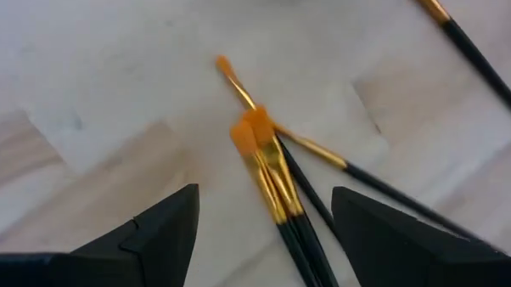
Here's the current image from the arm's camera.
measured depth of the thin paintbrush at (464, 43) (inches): 6
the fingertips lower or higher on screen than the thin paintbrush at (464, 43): lower
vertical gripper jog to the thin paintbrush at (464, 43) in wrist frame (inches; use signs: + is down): -2
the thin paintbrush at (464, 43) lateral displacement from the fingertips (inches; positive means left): -5
